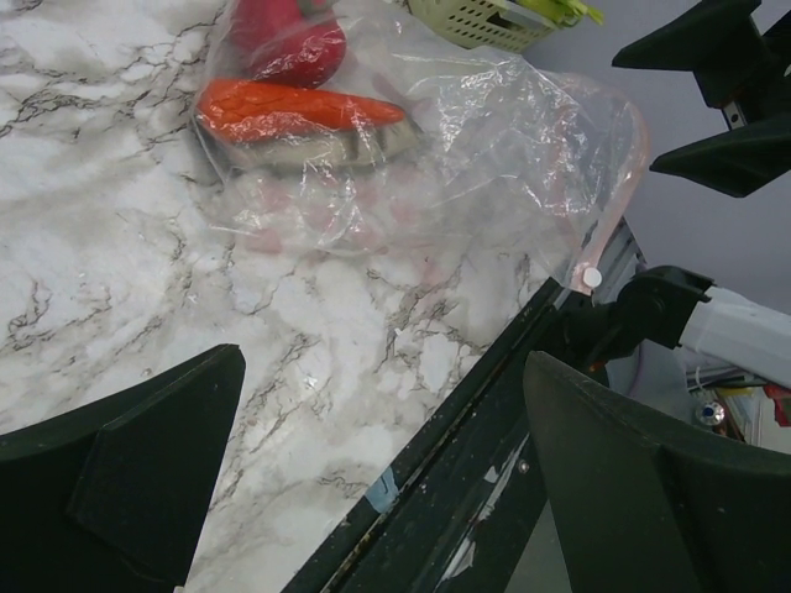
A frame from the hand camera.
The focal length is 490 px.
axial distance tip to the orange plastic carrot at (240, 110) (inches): 8.2
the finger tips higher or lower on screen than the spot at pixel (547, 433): higher
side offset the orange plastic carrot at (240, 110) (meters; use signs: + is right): -0.094
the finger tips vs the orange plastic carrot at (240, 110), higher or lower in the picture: lower
